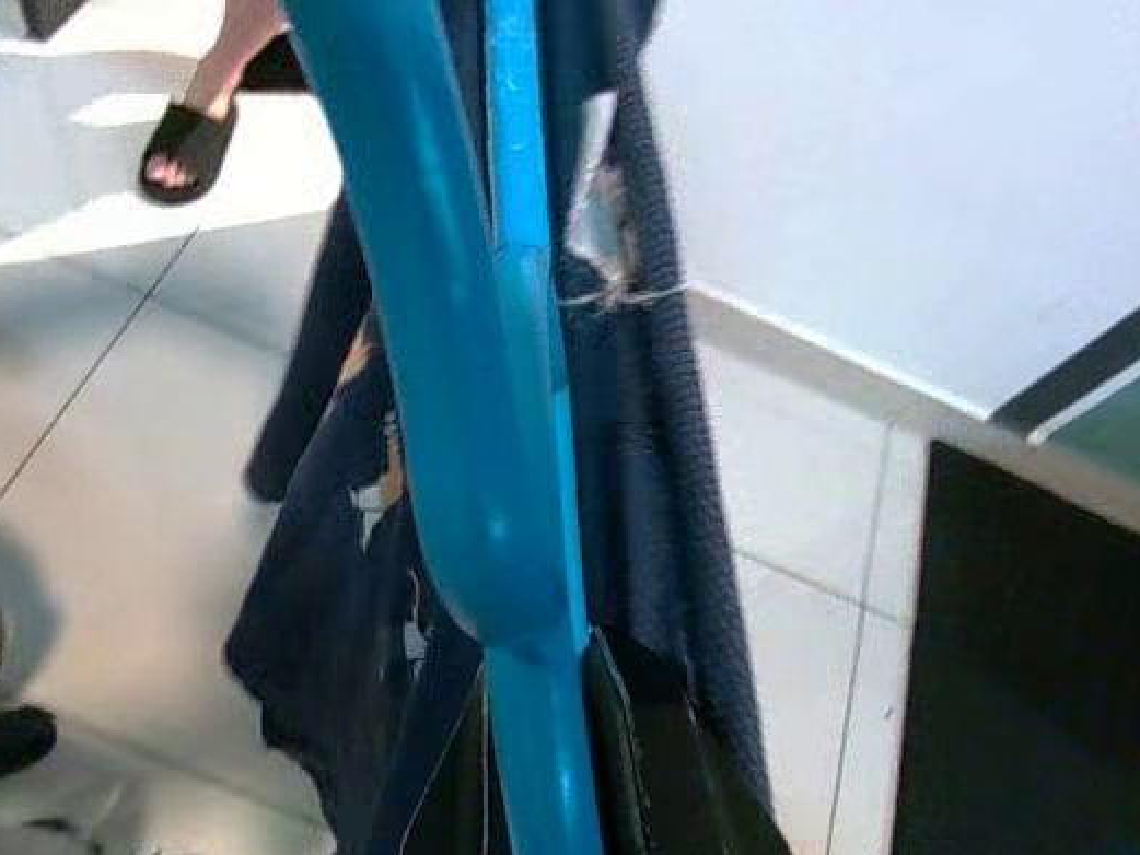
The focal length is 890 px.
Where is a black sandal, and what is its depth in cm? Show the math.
Pixel: (193, 141)
Endpoints: (168, 203), (198, 111)
Span in pixels = sqrt((198 - 168)^2 + (203 - 111)^2) = 97 px
Real span ≈ 13.1 cm
Depth = focal length * real span / span in pixels = 890 * 13.1 / 97 = 120.2 cm
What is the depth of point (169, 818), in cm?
88.8
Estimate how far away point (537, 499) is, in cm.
6.3
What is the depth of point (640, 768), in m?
0.073
